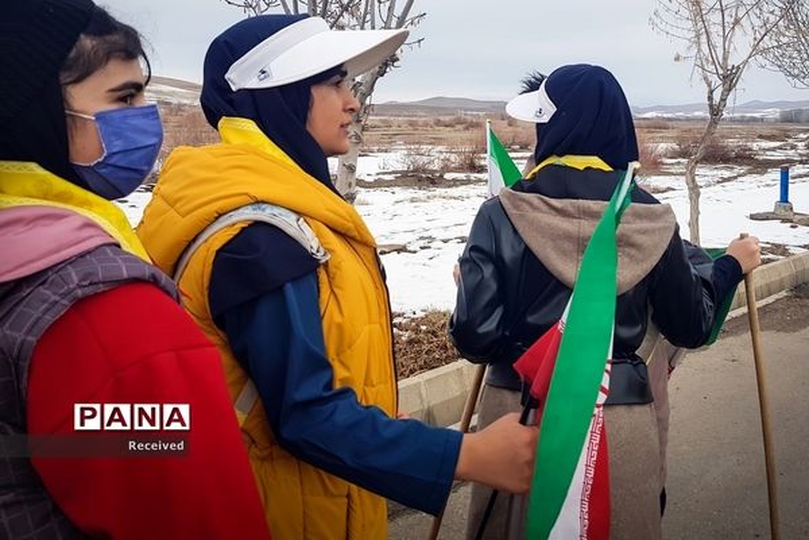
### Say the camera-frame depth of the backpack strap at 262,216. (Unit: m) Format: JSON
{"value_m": 1.53}

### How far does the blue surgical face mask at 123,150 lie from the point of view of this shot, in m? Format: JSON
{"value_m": 1.47}

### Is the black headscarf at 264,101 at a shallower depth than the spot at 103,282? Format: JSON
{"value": false}

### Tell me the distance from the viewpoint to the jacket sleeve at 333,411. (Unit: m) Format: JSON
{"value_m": 1.49}

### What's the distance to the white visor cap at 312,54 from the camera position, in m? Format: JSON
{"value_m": 1.70}

